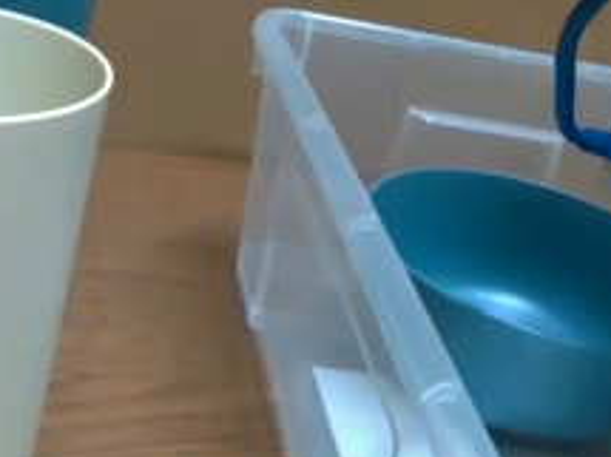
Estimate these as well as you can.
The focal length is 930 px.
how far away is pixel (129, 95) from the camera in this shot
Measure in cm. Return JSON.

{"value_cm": 59.7}

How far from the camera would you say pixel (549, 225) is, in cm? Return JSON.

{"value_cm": 48.6}

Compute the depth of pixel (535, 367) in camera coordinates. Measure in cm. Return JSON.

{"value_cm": 37.7}

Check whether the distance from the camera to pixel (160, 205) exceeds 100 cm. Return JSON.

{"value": false}

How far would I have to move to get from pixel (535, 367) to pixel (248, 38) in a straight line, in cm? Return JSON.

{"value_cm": 31.1}

